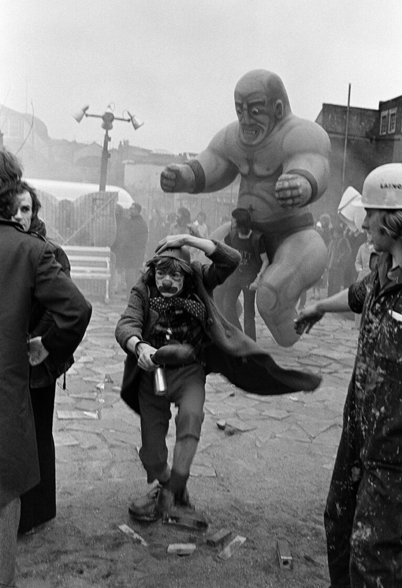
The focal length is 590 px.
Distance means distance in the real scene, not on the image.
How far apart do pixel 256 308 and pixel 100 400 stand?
5.31ft

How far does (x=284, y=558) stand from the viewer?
2340 millimetres

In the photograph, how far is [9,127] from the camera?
8556 mm

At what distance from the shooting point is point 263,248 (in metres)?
5.09

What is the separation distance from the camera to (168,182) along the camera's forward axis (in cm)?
478

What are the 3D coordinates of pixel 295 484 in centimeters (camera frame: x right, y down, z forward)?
(50, 101, 313)

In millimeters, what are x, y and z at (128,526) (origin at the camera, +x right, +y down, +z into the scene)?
(-320, 1020, 2588)

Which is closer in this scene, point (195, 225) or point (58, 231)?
point (195, 225)

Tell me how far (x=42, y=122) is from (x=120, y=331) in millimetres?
5923

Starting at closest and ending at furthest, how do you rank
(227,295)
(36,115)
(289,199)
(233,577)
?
1. (233,577)
2. (289,199)
3. (227,295)
4. (36,115)

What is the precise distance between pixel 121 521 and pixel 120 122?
15.9ft

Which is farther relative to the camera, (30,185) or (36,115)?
(36,115)

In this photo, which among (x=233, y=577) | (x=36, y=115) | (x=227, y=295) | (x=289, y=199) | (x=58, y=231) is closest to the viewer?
(x=233, y=577)

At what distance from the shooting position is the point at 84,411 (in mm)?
4207

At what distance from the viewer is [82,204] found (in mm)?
8860

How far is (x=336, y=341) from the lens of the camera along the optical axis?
23.4 feet

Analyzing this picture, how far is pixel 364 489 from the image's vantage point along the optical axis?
1.78 metres

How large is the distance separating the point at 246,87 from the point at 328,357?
299 centimetres

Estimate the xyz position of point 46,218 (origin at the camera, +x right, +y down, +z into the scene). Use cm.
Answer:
(-237, -116, 906)

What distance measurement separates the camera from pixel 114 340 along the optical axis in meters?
6.77

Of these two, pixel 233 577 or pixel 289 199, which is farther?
pixel 289 199

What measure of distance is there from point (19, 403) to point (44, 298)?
34 centimetres

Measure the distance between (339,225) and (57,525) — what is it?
4.56m
